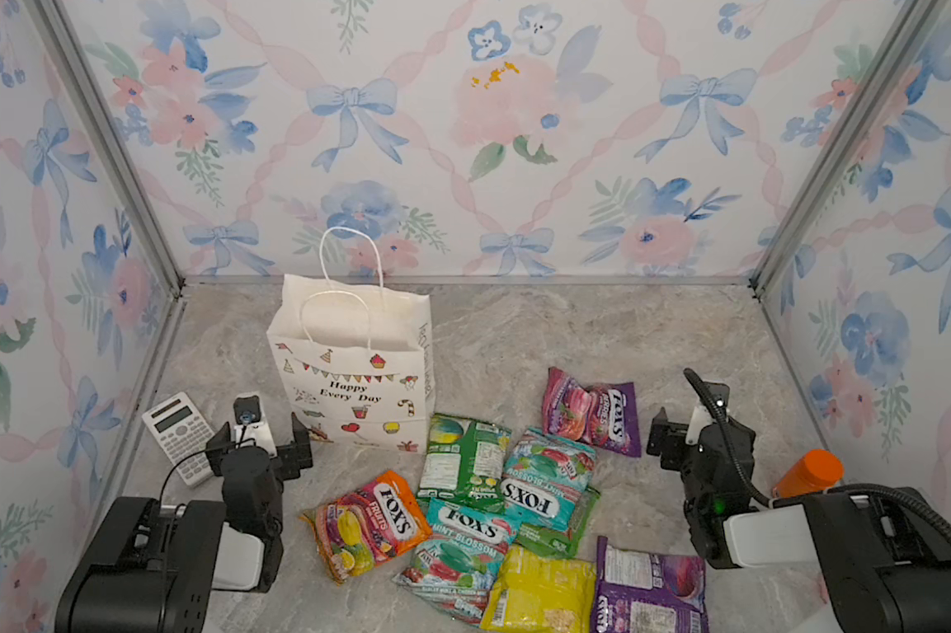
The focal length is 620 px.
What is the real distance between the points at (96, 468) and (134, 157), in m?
0.524
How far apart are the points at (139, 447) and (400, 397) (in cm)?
47.8
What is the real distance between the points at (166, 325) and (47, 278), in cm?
35.5
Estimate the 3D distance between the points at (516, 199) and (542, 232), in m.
0.092
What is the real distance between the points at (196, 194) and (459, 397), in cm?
59.9
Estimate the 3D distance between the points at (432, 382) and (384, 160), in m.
0.394
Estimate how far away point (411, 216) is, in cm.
115.8
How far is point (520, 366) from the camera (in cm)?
110.4
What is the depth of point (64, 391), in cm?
91.4
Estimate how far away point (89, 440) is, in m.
0.977
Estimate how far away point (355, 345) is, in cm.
78.4
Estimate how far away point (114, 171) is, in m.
1.030
